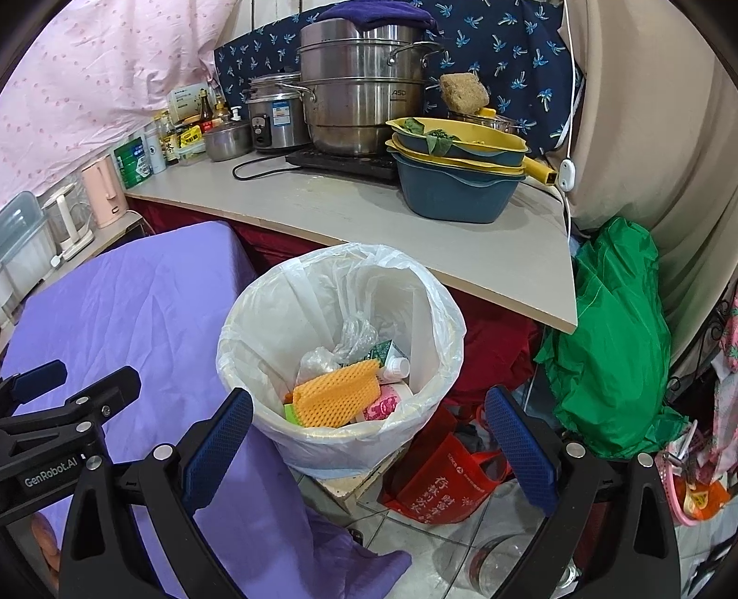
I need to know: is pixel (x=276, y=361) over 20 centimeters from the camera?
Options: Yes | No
Yes
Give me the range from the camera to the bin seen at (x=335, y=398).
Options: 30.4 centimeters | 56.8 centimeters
30.4 centimeters
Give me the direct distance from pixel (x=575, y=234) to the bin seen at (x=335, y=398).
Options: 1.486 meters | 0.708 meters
0.708 meters
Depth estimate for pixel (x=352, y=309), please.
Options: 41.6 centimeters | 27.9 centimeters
41.6 centimeters
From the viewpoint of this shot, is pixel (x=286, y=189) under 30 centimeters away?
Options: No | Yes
No
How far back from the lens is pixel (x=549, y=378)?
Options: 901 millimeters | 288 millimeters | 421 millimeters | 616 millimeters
421 millimeters
